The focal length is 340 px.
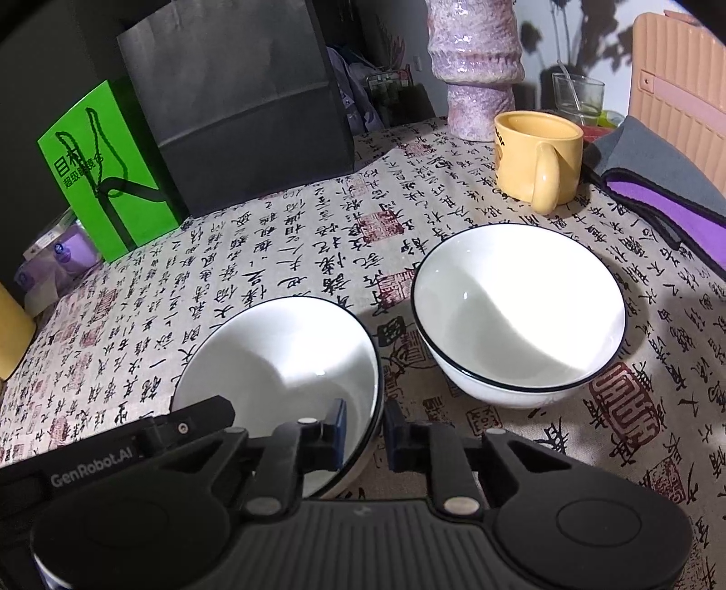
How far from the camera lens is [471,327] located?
218 millimetres

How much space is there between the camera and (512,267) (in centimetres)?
20.5

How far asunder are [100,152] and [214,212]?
22.8 cm

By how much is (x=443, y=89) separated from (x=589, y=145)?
1332 millimetres

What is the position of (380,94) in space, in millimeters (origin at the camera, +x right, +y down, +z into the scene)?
(97, -1309, 1563)

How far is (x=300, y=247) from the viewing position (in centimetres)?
34.2

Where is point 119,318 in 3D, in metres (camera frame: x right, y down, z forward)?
(-0.314, -0.012, 0.351)

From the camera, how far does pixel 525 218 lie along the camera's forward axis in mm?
297

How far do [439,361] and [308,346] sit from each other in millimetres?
70

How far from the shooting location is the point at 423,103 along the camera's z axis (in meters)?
1.579

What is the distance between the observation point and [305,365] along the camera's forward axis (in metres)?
0.186

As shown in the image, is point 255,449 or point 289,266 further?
point 289,266

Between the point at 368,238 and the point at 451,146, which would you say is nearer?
the point at 368,238

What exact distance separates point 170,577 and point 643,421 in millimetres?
237

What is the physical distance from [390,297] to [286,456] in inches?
7.86

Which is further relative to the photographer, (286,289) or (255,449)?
(286,289)

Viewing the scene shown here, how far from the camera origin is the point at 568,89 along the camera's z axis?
0.357m

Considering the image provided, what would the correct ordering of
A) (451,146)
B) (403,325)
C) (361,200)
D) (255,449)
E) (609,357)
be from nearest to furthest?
(255,449), (609,357), (403,325), (361,200), (451,146)

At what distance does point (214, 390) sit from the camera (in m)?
0.173

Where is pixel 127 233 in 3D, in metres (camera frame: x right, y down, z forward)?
(-0.399, -0.161, 0.453)

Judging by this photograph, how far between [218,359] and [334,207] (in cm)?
26.3

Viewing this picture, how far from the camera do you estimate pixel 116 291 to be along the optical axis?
0.398 meters

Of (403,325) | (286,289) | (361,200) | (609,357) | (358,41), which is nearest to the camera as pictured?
(609,357)
